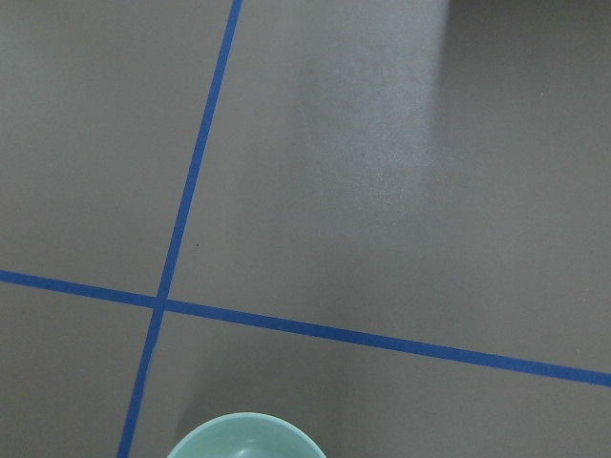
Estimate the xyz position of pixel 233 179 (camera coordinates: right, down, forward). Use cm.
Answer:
(-6.8, -4.5, 41.5)

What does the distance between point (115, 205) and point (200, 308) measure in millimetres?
130

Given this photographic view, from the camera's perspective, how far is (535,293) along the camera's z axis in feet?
1.225

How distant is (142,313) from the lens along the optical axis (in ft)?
1.284

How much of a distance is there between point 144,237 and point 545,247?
1.175 feet

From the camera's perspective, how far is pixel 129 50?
456 millimetres

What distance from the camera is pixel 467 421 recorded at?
354 mm

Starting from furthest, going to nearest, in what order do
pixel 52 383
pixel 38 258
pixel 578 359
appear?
pixel 38 258
pixel 52 383
pixel 578 359

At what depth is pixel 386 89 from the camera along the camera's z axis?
42.6cm

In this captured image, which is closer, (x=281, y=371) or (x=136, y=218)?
(x=281, y=371)

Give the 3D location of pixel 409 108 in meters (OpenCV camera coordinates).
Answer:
(0.099, -0.114, 0.420)

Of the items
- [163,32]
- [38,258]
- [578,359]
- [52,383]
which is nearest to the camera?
[578,359]

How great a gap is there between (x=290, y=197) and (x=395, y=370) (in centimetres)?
17.6

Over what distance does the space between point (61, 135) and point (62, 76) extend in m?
0.067

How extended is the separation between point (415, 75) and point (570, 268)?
0.736 ft

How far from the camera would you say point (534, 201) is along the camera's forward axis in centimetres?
39.1

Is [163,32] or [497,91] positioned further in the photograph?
[163,32]

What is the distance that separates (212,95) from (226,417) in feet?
0.970

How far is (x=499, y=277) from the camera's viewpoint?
1.241ft

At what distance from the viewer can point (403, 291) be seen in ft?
1.250

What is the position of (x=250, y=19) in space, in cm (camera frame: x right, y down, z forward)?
(-5.7, -21.5, 45.5)

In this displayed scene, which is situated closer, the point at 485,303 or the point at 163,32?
the point at 485,303

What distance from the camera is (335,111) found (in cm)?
42.4
